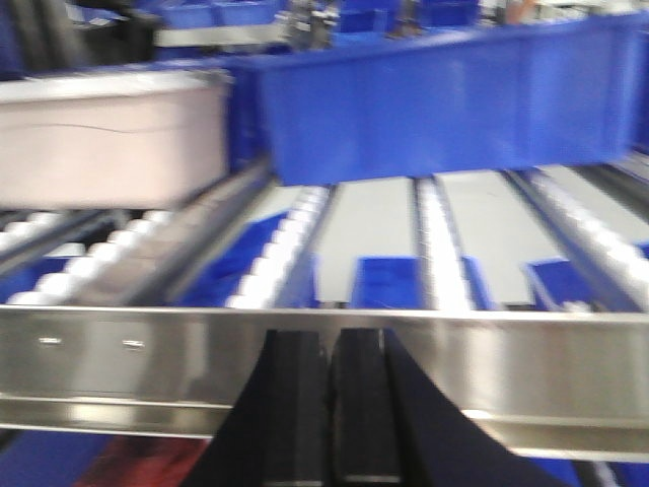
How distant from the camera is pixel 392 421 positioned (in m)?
0.086

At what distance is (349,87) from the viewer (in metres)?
0.616

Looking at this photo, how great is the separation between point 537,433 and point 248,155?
0.548 m

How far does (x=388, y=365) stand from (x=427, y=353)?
203mm

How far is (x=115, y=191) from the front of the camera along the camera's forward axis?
1.934 ft

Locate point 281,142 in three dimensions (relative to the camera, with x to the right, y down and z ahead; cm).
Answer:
(-5.2, -11.1, 65.6)

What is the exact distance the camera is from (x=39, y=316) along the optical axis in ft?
1.041

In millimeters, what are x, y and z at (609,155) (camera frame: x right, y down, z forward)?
(348, -87, 612)

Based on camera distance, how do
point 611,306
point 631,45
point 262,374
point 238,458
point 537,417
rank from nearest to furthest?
point 238,458 < point 262,374 < point 537,417 < point 611,306 < point 631,45

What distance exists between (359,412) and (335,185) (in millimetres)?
613

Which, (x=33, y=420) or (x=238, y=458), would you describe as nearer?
(x=238, y=458)

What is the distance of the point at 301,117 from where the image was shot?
2.099 feet

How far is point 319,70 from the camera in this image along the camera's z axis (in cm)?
61.2

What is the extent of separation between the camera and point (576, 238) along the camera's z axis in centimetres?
47.9

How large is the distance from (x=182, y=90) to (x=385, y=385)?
529 mm

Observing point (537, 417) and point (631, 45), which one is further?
point (631, 45)

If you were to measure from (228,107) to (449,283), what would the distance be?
0.430m

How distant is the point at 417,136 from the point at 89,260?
398mm

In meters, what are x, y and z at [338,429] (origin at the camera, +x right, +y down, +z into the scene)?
(0.003, 0.033, 0.084)

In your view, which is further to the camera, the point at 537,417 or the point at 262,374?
the point at 537,417

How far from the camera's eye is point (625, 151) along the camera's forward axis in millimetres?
610

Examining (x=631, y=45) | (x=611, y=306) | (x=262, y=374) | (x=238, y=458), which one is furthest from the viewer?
(x=631, y=45)

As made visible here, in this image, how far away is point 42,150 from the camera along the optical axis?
0.585m
